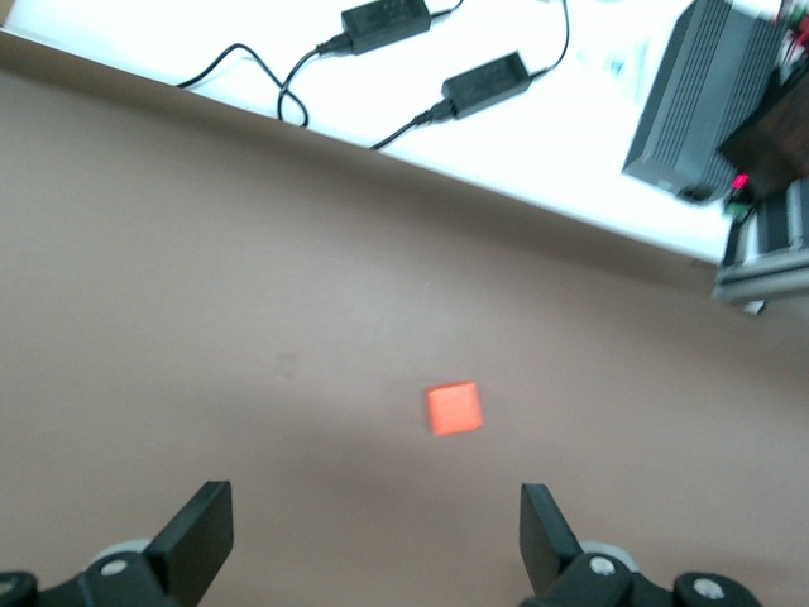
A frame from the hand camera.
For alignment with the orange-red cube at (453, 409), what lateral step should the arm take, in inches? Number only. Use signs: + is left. -2.3
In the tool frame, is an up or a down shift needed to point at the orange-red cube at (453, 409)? down
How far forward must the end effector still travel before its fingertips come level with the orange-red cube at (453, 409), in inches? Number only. 14.6
